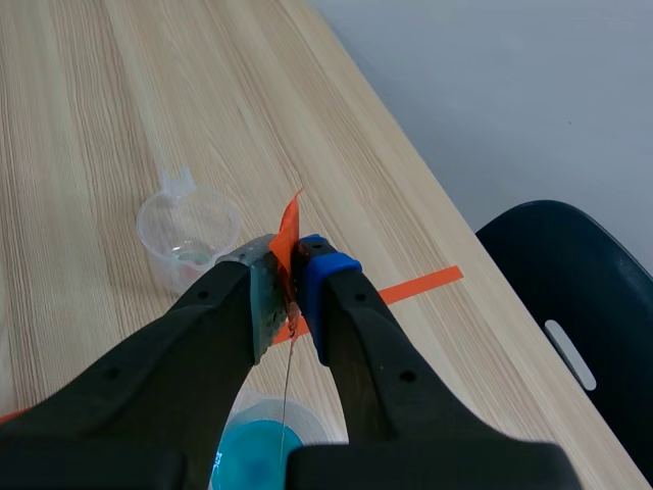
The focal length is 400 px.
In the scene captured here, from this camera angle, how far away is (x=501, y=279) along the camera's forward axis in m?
0.56

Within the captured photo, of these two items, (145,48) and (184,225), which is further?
(145,48)

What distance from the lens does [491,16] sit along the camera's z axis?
2.568 feet

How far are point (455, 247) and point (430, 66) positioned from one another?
51.2cm

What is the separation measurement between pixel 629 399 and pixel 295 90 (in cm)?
65.6

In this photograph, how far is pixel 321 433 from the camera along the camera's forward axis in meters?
0.39

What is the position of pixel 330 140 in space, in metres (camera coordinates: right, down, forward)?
(-0.004, -0.158, 0.616)

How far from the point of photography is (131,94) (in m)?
0.56

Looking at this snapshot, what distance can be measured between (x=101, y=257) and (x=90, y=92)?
0.875 ft

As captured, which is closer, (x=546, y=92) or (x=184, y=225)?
(x=184, y=225)

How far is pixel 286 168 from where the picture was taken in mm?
564

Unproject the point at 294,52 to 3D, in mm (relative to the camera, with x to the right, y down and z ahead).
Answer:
(-69, -342, 714)

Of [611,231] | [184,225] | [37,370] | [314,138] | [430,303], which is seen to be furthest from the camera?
[611,231]

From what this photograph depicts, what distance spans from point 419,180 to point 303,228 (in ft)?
0.71

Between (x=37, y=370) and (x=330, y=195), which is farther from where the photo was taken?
(x=330, y=195)

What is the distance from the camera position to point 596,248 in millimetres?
548

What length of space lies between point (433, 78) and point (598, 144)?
1.357 feet

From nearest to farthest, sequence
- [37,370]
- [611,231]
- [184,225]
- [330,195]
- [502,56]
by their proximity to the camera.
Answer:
[37,370] < [184,225] < [330,195] < [502,56] < [611,231]

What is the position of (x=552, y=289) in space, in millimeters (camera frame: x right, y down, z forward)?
(324, 69, 583)

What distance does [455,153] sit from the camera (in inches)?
41.43

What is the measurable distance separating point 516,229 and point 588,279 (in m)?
0.12

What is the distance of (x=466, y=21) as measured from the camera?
2.618ft

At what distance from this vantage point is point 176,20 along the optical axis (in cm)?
67.7
